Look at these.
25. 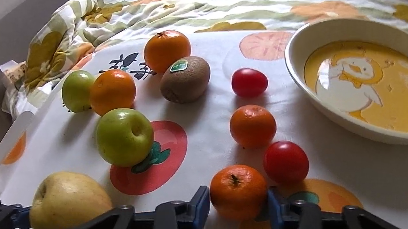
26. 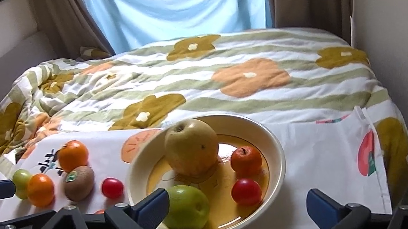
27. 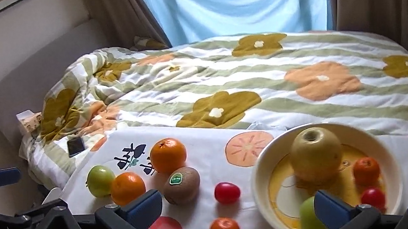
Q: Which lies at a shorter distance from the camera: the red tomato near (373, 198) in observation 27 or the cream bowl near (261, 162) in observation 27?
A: I'd say the red tomato.
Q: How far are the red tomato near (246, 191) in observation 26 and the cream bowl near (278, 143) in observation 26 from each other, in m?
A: 0.076 m or so.
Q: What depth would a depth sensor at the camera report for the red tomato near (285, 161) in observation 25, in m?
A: The depth is 0.159 m.
